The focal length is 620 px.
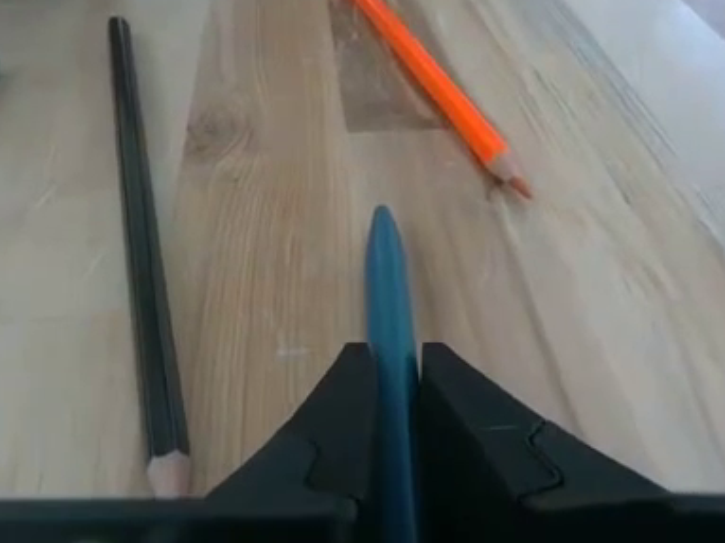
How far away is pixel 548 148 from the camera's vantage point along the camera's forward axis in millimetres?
163

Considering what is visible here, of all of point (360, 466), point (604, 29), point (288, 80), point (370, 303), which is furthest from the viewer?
point (604, 29)

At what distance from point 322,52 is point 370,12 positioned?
0.028m

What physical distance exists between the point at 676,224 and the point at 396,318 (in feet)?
0.257

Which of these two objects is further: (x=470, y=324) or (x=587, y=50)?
(x=587, y=50)

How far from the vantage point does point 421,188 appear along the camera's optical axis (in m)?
0.151

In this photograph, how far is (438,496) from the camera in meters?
0.090

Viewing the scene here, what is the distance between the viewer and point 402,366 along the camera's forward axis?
0.102 metres

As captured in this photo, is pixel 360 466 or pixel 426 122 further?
pixel 426 122

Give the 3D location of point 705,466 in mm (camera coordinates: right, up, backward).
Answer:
(59, -33, -107)

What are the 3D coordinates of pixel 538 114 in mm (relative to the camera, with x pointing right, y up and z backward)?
(49, 44, -173)

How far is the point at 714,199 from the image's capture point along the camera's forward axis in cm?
15.2

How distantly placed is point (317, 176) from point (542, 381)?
7.2 centimetres

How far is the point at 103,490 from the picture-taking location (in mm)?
100

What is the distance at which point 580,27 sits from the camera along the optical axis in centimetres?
20.6

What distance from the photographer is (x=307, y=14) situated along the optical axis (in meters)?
0.207

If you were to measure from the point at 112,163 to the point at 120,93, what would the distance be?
0.089 ft
